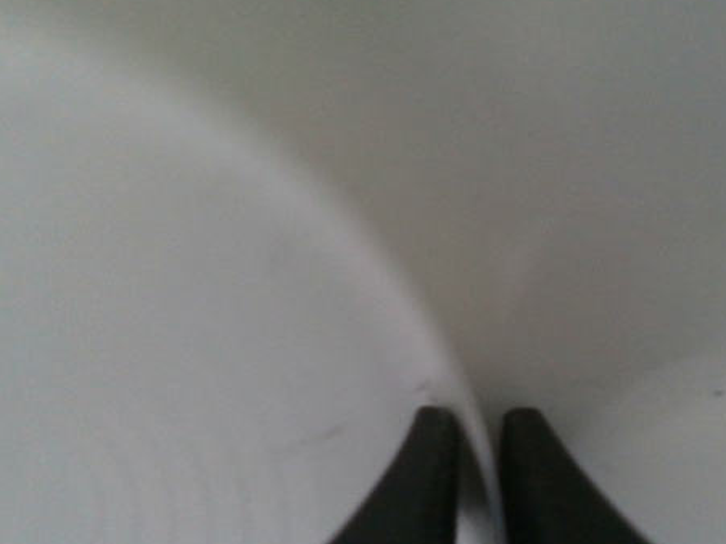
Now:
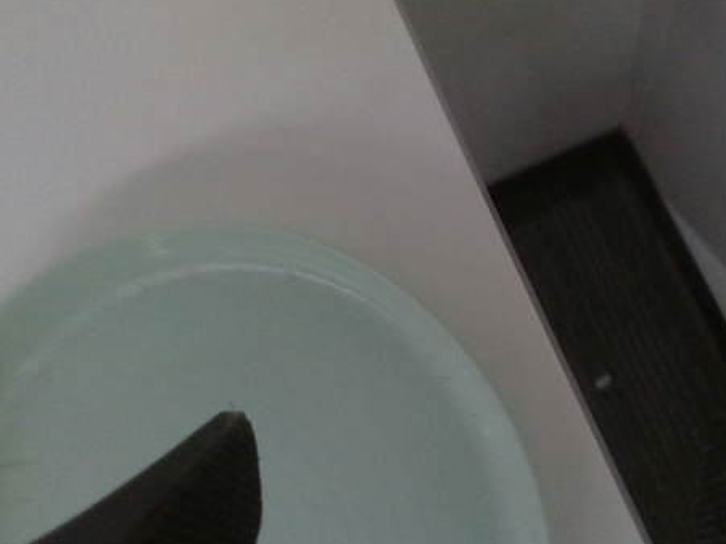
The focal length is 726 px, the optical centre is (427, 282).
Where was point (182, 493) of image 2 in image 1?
on the gripper
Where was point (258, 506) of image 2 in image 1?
on the gripper
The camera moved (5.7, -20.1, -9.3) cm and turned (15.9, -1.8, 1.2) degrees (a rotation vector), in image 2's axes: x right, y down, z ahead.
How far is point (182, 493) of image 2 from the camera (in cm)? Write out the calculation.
In image 1: it moves with the camera, so can't triangulate
Estimated depth: about 9.1 cm
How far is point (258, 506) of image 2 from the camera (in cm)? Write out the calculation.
In image 1: it moves with the camera, so can't triangulate
Estimated depth: about 12.1 cm
